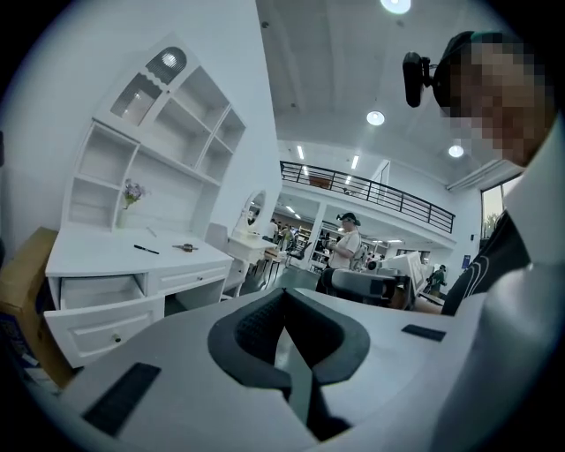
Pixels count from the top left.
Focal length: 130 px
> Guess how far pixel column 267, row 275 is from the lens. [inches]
122.3 in
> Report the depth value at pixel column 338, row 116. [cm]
362.7 cm
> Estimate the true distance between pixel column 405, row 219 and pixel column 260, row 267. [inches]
202.0 in
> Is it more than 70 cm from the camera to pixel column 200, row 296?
yes
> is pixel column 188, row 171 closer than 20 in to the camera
no
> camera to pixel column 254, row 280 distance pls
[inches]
106.2 in
